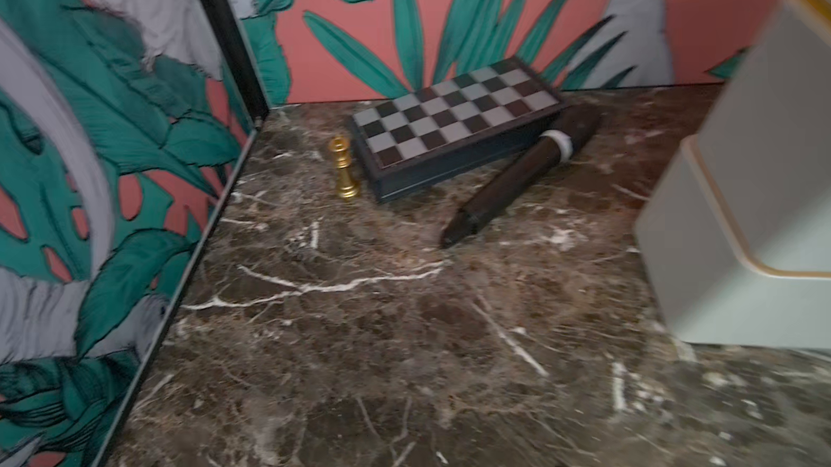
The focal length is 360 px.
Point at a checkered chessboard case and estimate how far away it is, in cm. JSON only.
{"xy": [432, 134], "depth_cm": 42.0}
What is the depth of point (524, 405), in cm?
28.6
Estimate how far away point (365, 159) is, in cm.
41.7
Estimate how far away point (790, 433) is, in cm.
25.2
